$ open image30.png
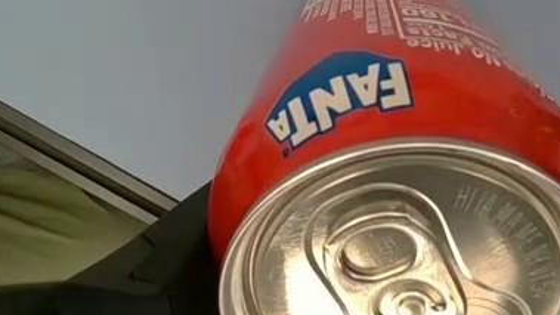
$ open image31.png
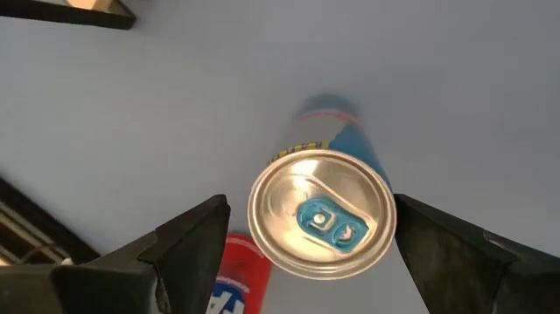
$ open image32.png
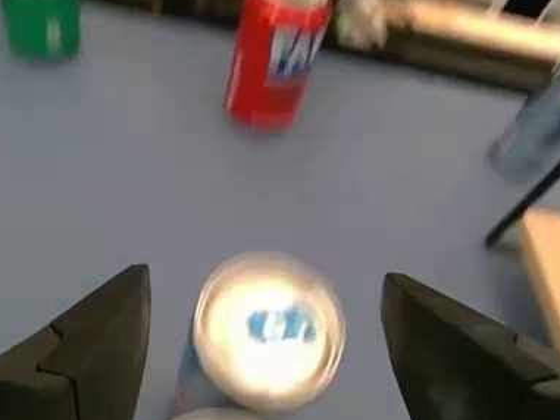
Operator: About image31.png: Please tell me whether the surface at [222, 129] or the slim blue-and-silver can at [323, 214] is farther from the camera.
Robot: The surface at [222, 129].
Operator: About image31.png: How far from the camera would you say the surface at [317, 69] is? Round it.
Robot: 21 cm.
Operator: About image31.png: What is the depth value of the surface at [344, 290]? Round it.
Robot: 27 cm.
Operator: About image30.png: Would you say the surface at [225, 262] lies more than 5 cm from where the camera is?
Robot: Yes.
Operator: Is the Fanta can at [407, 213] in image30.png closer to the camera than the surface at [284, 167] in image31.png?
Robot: Yes.
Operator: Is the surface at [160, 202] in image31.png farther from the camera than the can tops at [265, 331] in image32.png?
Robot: Yes.
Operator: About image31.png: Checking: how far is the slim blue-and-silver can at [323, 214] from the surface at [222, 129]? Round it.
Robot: 15 cm.
